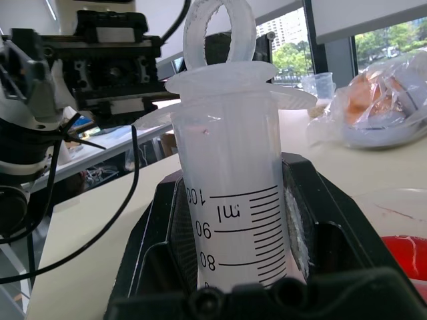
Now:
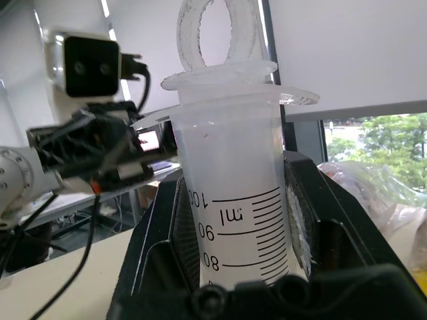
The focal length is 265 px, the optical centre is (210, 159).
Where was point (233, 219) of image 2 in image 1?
moved
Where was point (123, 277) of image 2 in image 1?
on the gripper
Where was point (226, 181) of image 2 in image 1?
moved
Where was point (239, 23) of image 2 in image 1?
moved
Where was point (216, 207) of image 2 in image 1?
moved
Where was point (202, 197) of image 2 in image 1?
moved
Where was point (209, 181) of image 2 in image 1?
moved
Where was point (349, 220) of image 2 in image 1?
on the gripper
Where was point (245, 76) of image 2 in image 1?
moved
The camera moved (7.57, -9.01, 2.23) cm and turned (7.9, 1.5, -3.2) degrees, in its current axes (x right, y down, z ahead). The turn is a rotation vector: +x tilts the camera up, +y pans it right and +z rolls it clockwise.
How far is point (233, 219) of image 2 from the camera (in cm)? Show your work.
Match in image 1: it moved, so can't triangulate
Depth by eye: about 7.8 cm
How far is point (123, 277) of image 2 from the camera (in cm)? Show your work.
Match in image 1: it moves with the camera, so can't triangulate
Depth by eye: about 5.9 cm
